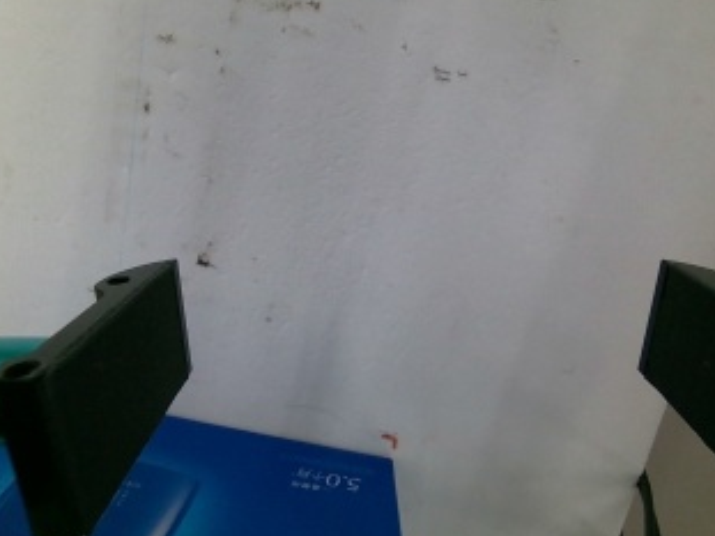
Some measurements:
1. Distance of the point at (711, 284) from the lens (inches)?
3.3
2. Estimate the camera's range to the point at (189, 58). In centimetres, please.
22.9
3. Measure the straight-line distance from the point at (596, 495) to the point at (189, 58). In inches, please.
12.4
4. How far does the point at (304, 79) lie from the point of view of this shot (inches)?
9.1
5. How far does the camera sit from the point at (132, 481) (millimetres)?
214
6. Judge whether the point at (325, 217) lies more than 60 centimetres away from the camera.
no
